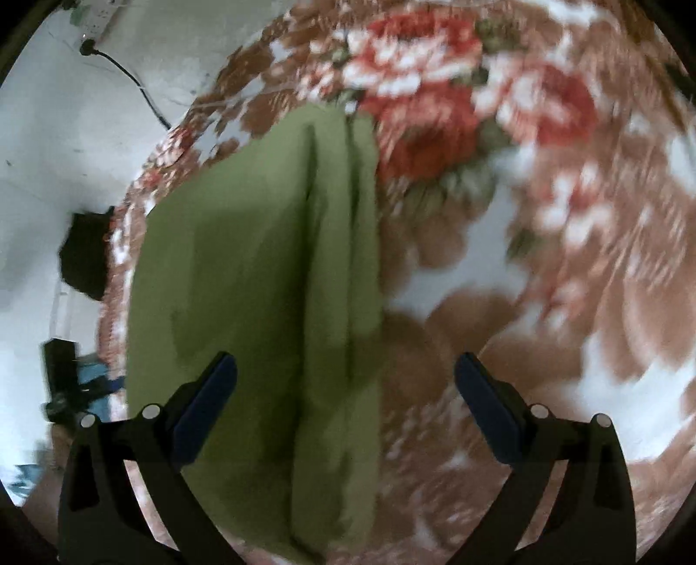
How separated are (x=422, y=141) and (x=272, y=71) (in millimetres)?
315

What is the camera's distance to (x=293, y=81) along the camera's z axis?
11.85 inches

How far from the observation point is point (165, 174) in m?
0.47

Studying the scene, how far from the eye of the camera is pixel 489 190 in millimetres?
164

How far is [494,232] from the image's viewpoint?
0.517 feet

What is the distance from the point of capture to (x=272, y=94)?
1.054ft

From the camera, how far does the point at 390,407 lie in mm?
161

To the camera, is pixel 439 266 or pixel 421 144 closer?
pixel 439 266

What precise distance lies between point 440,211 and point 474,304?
71mm

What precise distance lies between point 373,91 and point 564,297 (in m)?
0.27

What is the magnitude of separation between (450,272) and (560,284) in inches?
2.98

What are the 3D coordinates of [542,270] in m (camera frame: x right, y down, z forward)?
(0.122, -0.008, 0.136)

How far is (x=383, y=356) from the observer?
17.3cm

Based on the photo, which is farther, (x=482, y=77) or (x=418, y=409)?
(x=482, y=77)

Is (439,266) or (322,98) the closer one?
(439,266)

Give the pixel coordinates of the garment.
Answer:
(261, 283)

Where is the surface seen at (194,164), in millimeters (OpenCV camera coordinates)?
(-291, -226, 415)

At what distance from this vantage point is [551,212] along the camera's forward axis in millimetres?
137
